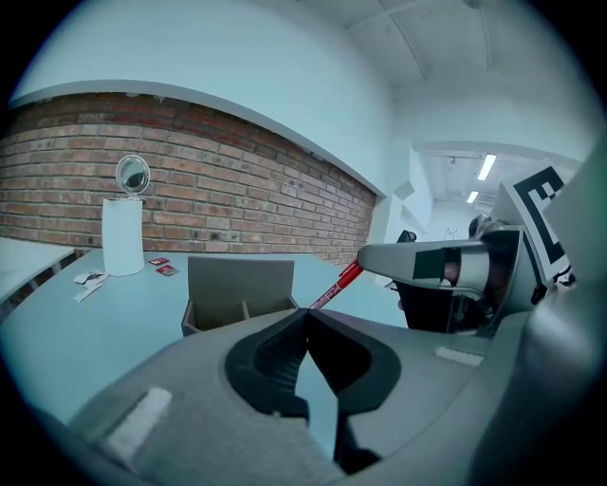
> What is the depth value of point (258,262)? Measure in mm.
about 195 millimeters
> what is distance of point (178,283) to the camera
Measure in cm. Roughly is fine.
about 31 centimeters
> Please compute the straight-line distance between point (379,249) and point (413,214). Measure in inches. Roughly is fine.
about 119 inches
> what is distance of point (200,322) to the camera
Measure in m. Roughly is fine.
about 0.16 meters
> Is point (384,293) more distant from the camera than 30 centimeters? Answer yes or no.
yes
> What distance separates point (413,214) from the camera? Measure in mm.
about 2303 millimeters
